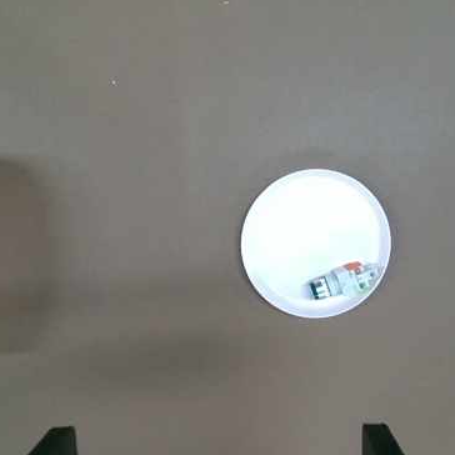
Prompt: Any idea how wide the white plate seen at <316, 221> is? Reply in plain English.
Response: Around 0.185 metres across.

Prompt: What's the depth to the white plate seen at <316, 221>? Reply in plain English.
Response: Roughly 0.609 metres.

